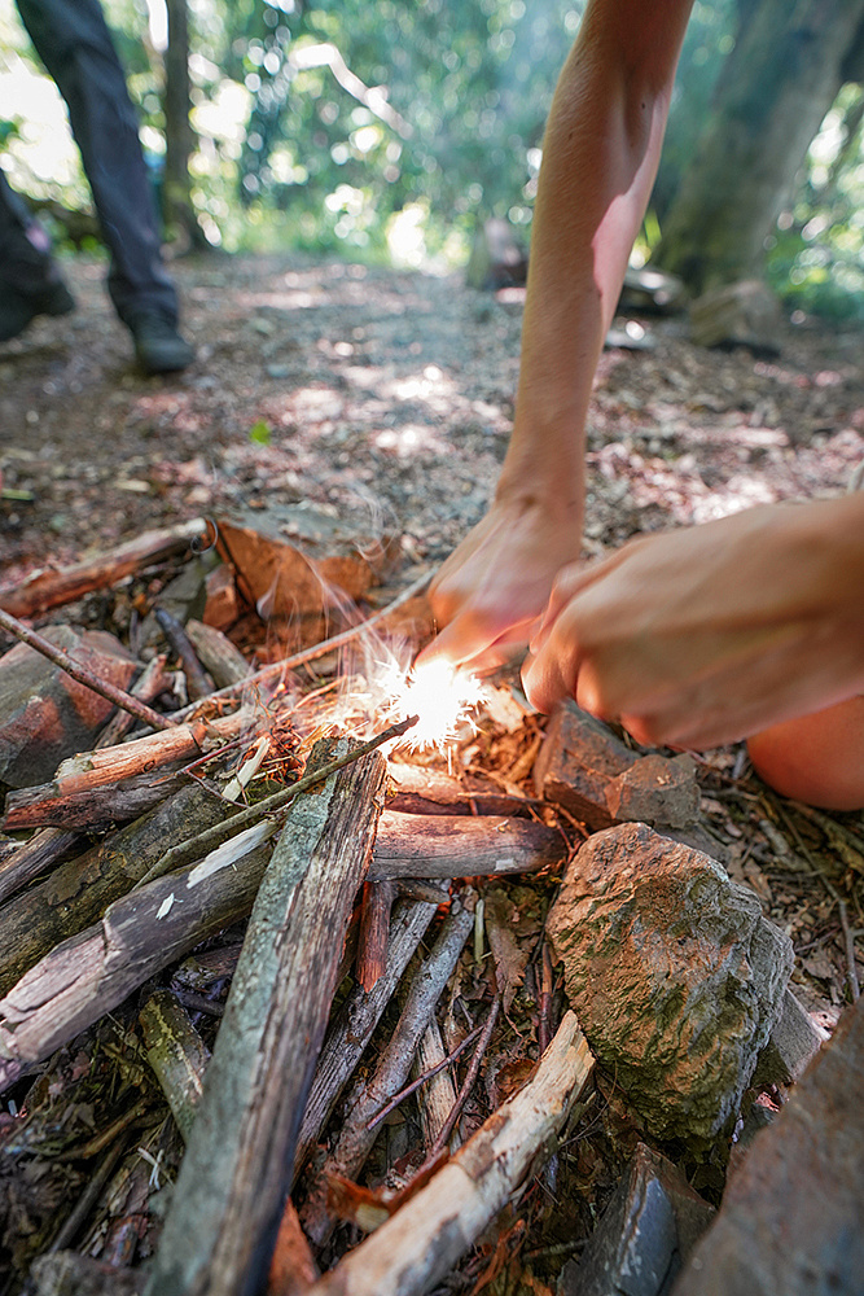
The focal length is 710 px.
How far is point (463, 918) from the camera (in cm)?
39.0
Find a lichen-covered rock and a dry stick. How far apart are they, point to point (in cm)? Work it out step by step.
Lichen-covered rock: pixel (669, 976), depth ~ 34.1 cm
Dry stick: pixel (389, 1069), depth ~ 33.8 cm
Difference in the image plane ~ 14.1 cm
Depth difference = 34.1 - 33.8 = 0.3 cm
Total distance = sqrt(difference in the image plane**2 + depth difference**2) = sqrt(14.1**2 + 0.3**2) = 14.1 cm
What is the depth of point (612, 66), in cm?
38.9
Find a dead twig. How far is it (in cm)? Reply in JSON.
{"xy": [264, 806], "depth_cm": 34.8}
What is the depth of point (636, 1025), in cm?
33.7
